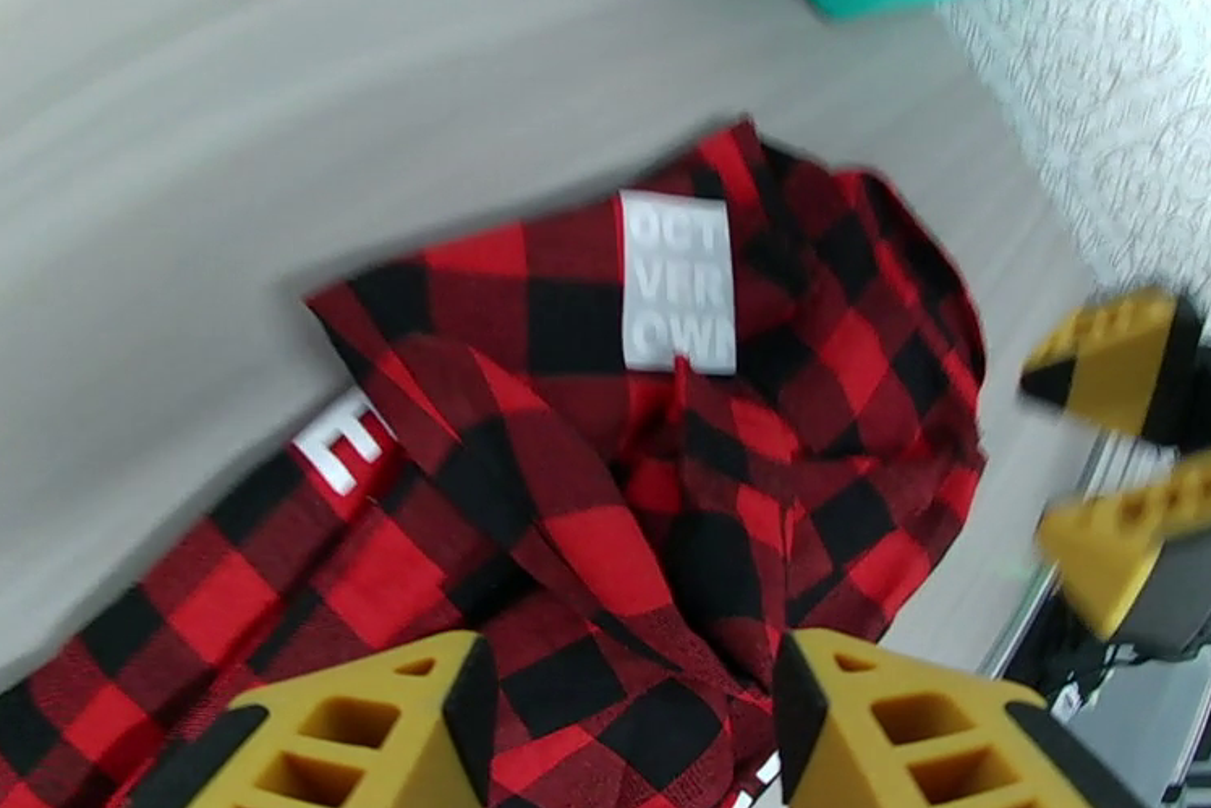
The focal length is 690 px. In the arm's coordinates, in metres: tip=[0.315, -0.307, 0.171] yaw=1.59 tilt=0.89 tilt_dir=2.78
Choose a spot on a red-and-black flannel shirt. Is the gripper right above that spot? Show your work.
Red-and-black flannel shirt: pixel (591, 548)
Where the gripper would land: (441, 608)
Gap right in the picture ≈ 0.038 m
Gap up in the picture ≈ 0.023 m
Picture right, in the arm's axes = (cos(yaw), sin(yaw)) = (cos(1.59), sin(1.59)) = (-0.019, 1.000)
Picture up, in the arm's axes = (-sin(yaw), cos(yaw)) = (-1.000, -0.019)
Move = gap right × picture right + gap up × picture up = 0.038 × (-0.019, 1.000) + 0.023 × (-1.000, -0.019) = (-0.024, 0.038) m
New position = tip + move = (0.315, -0.307) + (-0.024, 0.038) = (0.291, -0.269) m
Distance to move = √((-0.024)² + 0.038²) = 0.045 m
Lined up (within 0.02 m)? 0.045 ≥ 0.02, so no
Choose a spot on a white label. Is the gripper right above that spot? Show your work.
White label: pixel (677, 280)
Where the gripper would land: (441, 608)
Gap right in the picture ≈ 0.088 m
Gap up in the picture ≈ 0.131 m
Picture right, in the arm's axes = (cos(yaw), sin(yaw)) = (cos(1.59), sin(1.59)) = (-0.019, 1.000)
Picture up, in the arm's axes = (-sin(yaw), cos(yaw)) = (-1.000, -0.019)
Move = gap right × picture right + gap up × picture up = 0.088 × (-0.019, 1.000) + 0.131 × (-1.000, -0.019) = (-0.133, 0.086) m
New position = tip + move = (0.315, -0.307) + (-0.133, 0.086) = (0.182, -0.221) m
Distance to move = √((-0.133)² + 0.086²) = 0.158 m
Lined up (within 0.02 m)? 0.158 ≥ 0.02, so no
